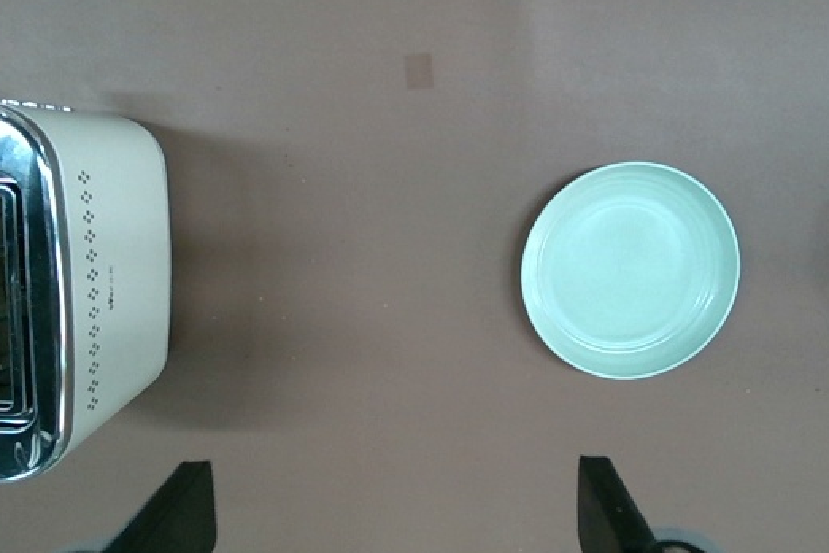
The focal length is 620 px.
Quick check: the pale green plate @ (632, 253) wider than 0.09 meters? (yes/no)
yes
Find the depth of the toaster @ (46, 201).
0.372 meters
